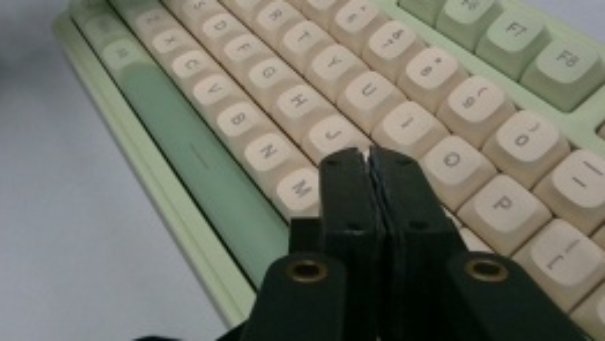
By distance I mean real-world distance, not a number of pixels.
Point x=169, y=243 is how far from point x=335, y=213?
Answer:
about 4.8 in
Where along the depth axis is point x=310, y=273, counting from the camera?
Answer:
about 2.7 in
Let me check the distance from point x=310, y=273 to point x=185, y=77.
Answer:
about 5.4 in
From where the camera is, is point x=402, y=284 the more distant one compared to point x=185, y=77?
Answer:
no
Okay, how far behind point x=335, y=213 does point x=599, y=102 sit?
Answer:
about 2.5 in
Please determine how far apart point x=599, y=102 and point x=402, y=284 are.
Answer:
about 4.2 in
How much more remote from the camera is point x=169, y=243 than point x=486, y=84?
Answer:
about 1.5 in
